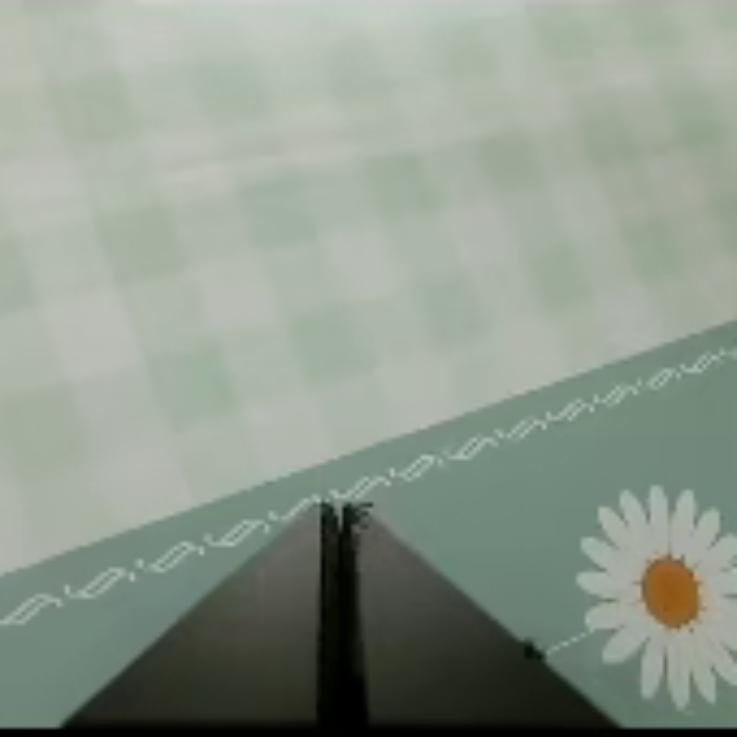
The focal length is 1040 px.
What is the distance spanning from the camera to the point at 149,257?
517 millimetres

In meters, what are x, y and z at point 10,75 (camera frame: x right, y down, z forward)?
(-0.178, -0.146, 0.517)

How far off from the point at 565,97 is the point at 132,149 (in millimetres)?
274

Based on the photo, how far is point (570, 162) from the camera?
0.633 meters

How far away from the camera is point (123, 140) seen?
53.0cm

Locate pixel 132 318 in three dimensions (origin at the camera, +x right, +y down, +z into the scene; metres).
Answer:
(-0.115, -0.024, 0.505)

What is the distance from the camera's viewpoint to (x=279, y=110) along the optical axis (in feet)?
1.866

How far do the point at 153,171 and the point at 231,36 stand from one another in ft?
0.315

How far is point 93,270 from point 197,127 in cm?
10.0

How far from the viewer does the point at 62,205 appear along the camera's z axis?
50.9 centimetres

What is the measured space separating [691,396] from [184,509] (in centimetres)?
31.2

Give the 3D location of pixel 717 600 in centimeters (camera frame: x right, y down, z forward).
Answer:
(19.5, 13.0, 58.4)

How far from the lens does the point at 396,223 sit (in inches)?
22.68

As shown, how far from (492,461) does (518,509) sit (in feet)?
0.094

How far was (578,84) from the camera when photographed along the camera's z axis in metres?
0.653

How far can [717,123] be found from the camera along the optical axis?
0.688 metres

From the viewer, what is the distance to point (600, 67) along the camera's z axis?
664 millimetres

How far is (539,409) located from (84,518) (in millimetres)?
252
